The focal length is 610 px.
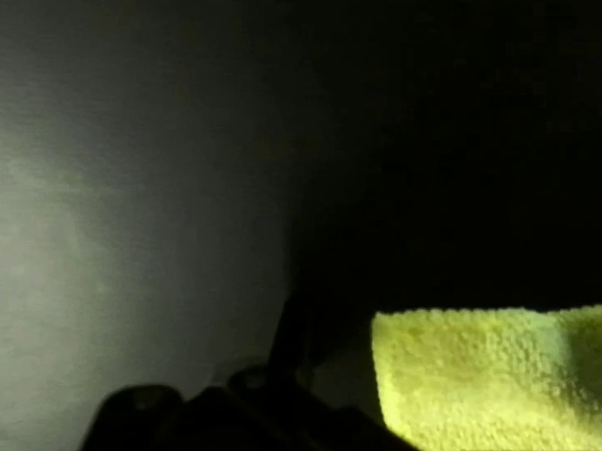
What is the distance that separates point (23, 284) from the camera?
0.529ft

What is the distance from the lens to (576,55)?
0.447 ft

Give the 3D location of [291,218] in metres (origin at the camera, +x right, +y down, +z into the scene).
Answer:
(-0.002, -0.002, 0.152)

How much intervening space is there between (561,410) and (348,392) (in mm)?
57

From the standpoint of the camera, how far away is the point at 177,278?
158mm

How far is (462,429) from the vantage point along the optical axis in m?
0.157

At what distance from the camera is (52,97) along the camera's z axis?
14.7 cm

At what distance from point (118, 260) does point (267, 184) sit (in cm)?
4.3

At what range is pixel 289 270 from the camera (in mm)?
156

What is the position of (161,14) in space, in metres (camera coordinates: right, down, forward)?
(-0.031, -0.047, 0.140)

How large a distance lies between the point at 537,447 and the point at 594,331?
0.035 meters

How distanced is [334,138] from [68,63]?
63 mm

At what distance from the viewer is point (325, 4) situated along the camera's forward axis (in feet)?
0.451

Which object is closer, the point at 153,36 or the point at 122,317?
the point at 153,36

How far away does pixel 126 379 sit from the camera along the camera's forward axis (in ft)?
0.549

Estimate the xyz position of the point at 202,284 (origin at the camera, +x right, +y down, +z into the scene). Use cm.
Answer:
(-2.5, 1.5, 15.8)

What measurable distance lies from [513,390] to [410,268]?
0.042 m

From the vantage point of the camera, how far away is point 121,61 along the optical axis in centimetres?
14.4

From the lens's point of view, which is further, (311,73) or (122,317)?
(122,317)
